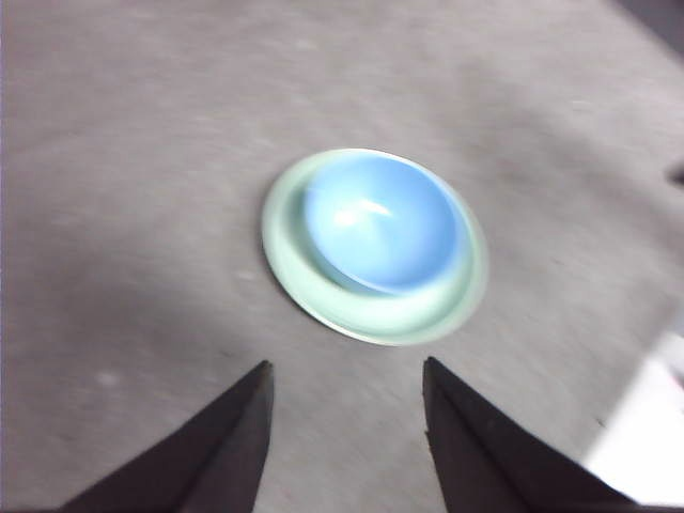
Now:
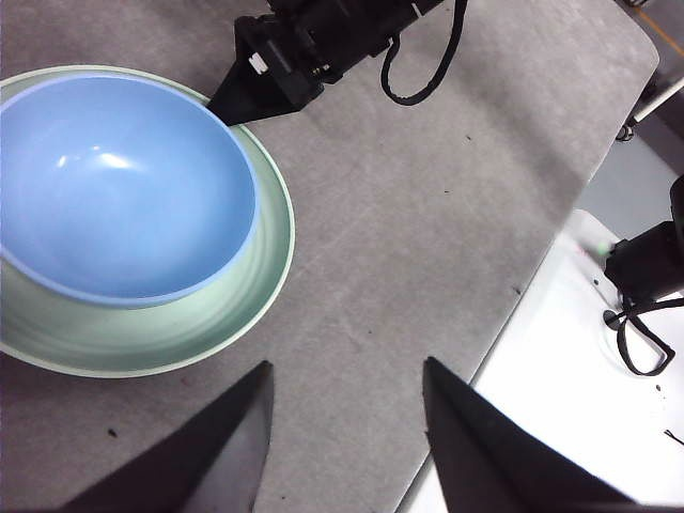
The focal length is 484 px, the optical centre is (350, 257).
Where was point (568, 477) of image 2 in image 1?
on the gripper
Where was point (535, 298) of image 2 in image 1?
[622, 433]
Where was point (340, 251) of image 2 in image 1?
hidden
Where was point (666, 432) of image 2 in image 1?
out of view
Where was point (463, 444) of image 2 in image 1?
on the gripper
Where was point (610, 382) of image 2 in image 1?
out of view
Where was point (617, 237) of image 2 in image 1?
out of view
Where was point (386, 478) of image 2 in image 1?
out of view
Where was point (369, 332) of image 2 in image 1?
hidden
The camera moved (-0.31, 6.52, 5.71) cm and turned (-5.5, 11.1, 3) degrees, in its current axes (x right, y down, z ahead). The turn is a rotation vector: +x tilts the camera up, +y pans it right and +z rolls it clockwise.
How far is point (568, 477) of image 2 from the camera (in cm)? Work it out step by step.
In image 1: it moves with the camera, so can't triangulate
Estimated depth ≈ 7.2 cm
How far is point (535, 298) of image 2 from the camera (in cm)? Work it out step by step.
In image 1: (622, 433)
Lens distortion: small
Corrected for the turn = (622, 433) rotated by (5.5, -11.1, -3) degrees = (511, 359)
Shift in y = 359 − 298 = 61 px
Pixels from centre = 359 − 257 = 102 px
Depth = (focal length × move down − pixels from centre × move ahead) ÷ shift = (484 × 6.52 − 102 × 5.71) ÷ 61 = (3155.68 − 582.42) ÷ 61 = 2573.26 ÷ 61 = 42.2 cm
